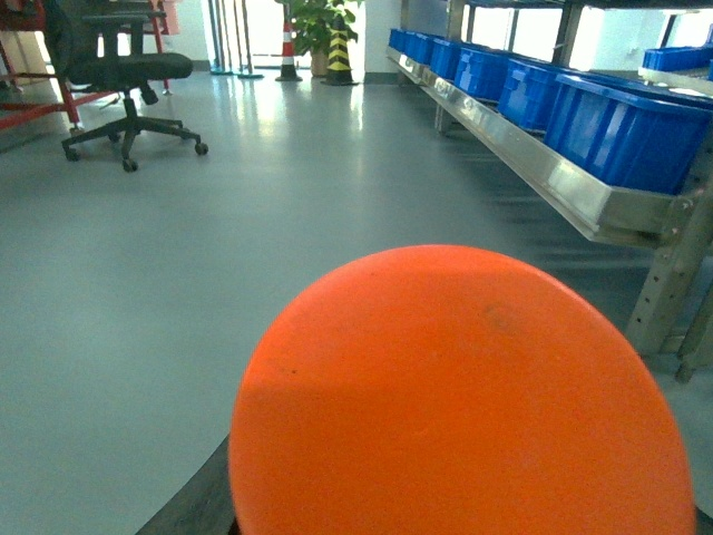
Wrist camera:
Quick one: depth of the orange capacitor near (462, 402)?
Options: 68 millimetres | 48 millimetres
68 millimetres
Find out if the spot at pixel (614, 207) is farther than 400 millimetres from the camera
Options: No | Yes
Yes
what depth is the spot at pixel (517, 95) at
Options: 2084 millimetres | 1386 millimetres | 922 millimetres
1386 millimetres
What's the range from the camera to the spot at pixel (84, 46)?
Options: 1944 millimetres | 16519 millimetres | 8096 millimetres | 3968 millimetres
1944 millimetres
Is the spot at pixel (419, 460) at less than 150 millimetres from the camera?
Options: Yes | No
Yes
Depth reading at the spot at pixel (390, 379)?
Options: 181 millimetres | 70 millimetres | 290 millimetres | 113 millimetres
70 millimetres
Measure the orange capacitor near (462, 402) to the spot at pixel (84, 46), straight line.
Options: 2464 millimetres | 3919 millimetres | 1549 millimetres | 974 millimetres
2464 millimetres
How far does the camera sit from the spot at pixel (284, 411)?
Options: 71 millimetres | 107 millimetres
71 millimetres
